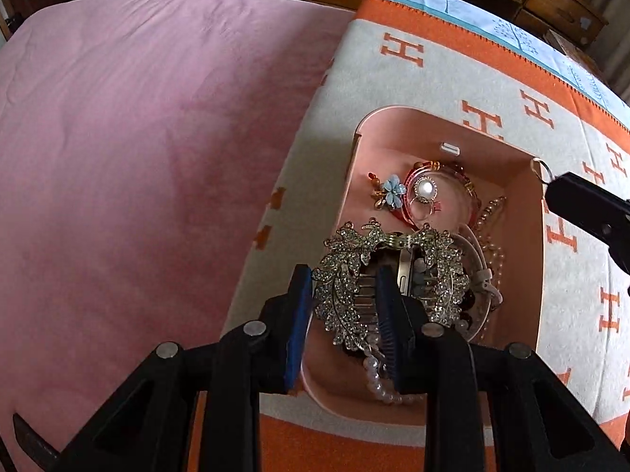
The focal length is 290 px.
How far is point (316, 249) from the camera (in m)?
0.178
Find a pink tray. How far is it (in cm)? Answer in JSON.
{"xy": [394, 138], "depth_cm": 19.2}
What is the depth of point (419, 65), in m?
0.266
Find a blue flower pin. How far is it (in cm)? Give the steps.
Location: (391, 187)
Opposite edges: (390, 176), (398, 208)
Apparent size = sqrt((398 - 390)**2 + (208 - 176)**2) = 33 px
True size ~ 2.1 cm
Distance = focal length * true size / apparent size = 290 * 2.1 / 33 = 18.5 cm
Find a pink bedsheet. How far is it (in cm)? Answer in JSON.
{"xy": [128, 131], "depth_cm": 33.9}
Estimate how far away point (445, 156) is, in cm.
20.1
